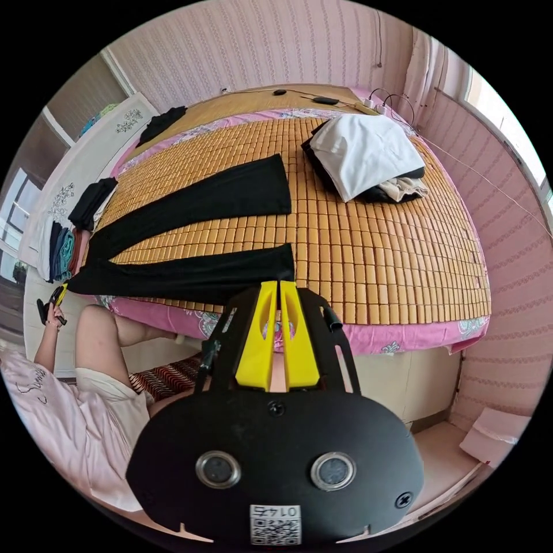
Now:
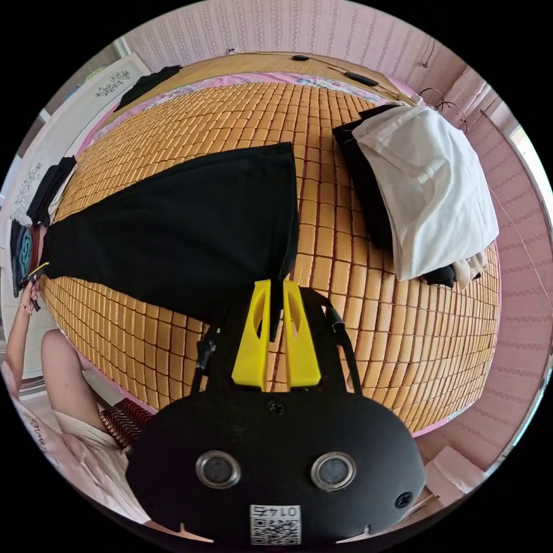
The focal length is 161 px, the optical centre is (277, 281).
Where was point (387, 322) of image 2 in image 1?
[346, 225]
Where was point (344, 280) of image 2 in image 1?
[314, 208]
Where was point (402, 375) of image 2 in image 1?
[372, 256]
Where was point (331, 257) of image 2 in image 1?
[306, 200]
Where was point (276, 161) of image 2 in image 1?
[274, 165]
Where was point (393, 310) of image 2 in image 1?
[349, 219]
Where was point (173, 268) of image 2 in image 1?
[226, 215]
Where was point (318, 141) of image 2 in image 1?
[294, 153]
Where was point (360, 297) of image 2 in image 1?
[325, 214]
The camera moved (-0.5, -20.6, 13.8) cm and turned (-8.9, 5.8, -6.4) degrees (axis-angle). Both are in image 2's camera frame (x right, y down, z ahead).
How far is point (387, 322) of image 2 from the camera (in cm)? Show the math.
Match in image 1: (346, 225)
Lens distortion: too large to triangulate
Estimated depth ≈ 17.2 cm
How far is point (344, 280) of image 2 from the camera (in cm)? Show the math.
Match in image 1: (314, 208)
Lens distortion: too large to triangulate
Estimated depth ≈ 17.8 cm
